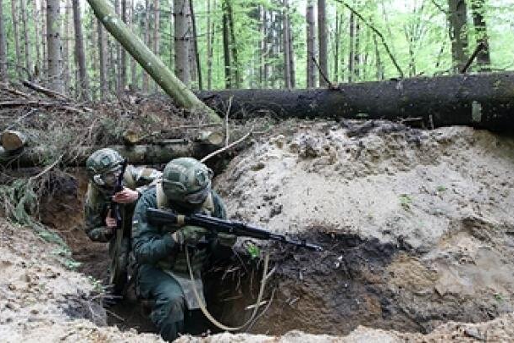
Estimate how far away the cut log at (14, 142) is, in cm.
692.2
